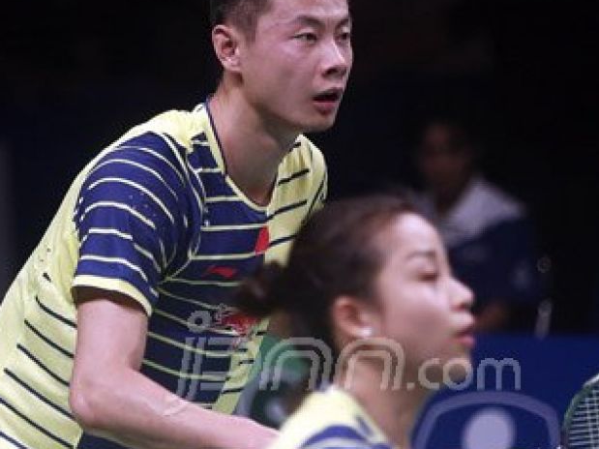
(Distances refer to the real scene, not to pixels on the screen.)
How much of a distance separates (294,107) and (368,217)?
57.1 inches

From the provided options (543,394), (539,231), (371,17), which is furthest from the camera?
(371,17)

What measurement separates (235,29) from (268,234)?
422mm

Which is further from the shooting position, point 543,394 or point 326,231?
point 543,394

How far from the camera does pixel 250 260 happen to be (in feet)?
28.9

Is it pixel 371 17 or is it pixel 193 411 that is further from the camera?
pixel 371 17

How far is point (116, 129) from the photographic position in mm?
18385

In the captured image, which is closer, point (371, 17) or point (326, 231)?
point (326, 231)

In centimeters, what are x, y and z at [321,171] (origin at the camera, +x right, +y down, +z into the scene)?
(5, -11, 947)

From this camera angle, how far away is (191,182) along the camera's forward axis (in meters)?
8.53

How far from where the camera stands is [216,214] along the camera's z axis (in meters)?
8.68

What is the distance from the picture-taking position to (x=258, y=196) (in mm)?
8923

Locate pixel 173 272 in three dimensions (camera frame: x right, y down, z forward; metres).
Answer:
(-0.24, 0.09, 8.55)

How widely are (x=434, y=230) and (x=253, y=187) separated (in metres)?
1.53

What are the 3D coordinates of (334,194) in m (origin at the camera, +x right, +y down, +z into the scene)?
(0.14, -0.12, 17.34)

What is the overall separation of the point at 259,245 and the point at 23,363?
0.62 m

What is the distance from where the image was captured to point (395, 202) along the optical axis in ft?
24.2

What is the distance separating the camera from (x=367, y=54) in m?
22.2

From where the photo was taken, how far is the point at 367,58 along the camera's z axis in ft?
72.7

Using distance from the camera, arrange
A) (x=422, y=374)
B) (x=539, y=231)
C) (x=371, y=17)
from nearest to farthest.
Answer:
1. (x=422, y=374)
2. (x=539, y=231)
3. (x=371, y=17)

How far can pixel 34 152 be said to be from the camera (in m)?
18.7

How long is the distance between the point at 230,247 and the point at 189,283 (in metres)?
0.14

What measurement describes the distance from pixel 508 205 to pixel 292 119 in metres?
8.21
